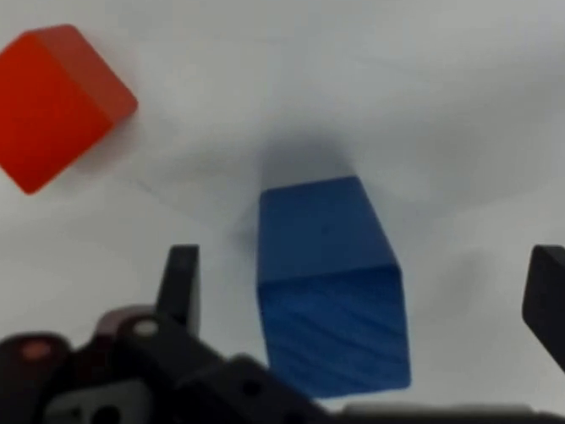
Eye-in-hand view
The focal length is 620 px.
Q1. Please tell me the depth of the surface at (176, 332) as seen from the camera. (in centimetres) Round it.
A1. 11

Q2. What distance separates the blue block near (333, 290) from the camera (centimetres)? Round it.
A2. 12

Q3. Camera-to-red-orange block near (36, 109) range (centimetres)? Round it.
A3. 14

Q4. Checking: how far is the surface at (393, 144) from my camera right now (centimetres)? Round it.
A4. 18

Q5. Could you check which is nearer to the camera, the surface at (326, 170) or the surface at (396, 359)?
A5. surface at (396, 359)

